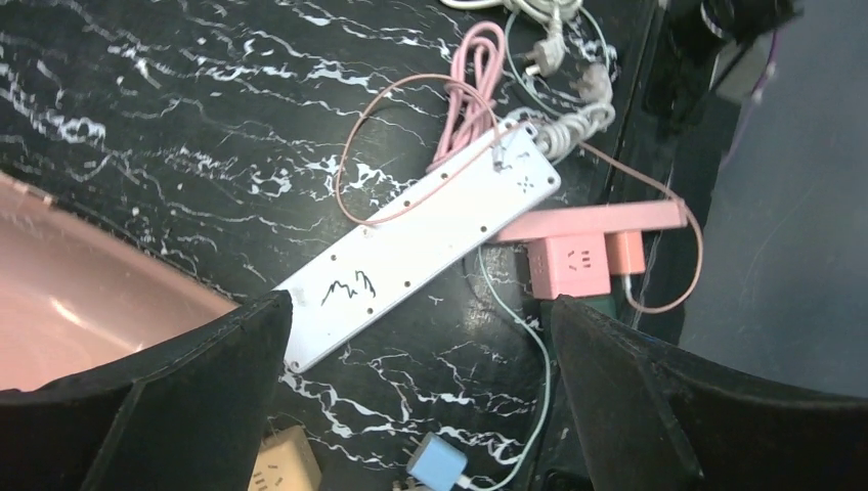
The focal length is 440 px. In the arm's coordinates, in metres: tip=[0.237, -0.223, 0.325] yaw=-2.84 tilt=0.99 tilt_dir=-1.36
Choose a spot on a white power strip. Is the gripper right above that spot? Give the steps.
White power strip: pixel (390, 256)
Going straight down, the gripper lands at: (384, 298)
Error right in the picture: about 0.004 m
Error up in the picture: about 0.037 m
Picture right, in the arm's axes = (cos(yaw), sin(yaw)) = (cos(-2.84), sin(-2.84)) = (-0.955, -0.297)
Picture up, in the arm's axes = (-sin(yaw), cos(yaw)) = (0.297, -0.955)
Move = error right * picture right + error up * picture up = 0.004 * (-0.955, -0.297) + 0.037 * (0.297, -0.955) = (0.007, -0.037) m
Target = tip + move = (0.237, -0.223) + (0.007, -0.037) = (0.244, -0.260) m
Distance to move = sqrt(0.007^2 + (-0.037)^2) = 0.038 m
Lined up (within 0.02 m)? 0.038 >= 0.02, so no
